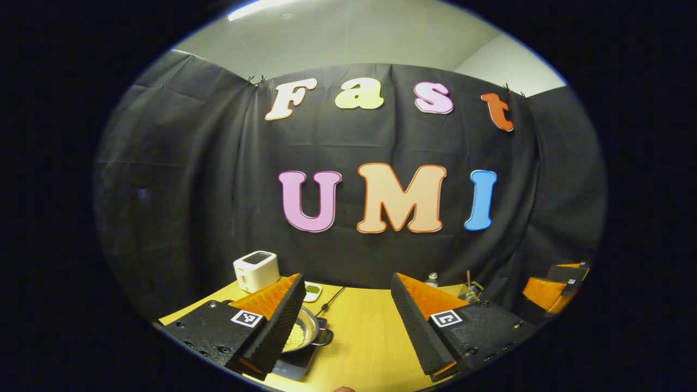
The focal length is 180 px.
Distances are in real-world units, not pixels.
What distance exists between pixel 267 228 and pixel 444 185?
834mm

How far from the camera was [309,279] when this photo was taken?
75.6 centimetres

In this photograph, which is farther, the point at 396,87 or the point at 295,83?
the point at 295,83

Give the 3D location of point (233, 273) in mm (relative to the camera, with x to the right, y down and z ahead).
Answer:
(-680, 495, 777)

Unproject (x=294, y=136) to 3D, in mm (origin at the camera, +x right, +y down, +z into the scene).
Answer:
(-256, -333, 747)

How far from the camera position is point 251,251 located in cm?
81.0

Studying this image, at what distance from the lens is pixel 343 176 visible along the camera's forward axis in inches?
27.37

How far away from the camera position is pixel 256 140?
0.800 meters

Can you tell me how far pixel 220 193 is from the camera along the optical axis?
0.747 meters

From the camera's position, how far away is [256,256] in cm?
69.7

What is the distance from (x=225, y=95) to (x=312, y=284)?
4.054 feet

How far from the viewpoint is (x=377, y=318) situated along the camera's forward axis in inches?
18.81

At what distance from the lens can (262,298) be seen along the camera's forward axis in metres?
0.090

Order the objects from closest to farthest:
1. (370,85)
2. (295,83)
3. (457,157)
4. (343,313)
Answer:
1. (343,313)
2. (457,157)
3. (370,85)
4. (295,83)

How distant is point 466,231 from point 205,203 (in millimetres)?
1215

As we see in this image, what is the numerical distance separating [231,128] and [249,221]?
2.004 feet

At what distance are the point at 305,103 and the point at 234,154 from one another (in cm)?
50.5

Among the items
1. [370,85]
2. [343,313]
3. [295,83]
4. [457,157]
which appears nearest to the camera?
[343,313]

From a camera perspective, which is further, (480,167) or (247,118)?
(247,118)

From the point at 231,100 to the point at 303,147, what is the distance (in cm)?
61.2

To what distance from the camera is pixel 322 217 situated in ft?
2.381

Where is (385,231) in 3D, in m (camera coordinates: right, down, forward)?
(0.144, 0.147, 0.671)
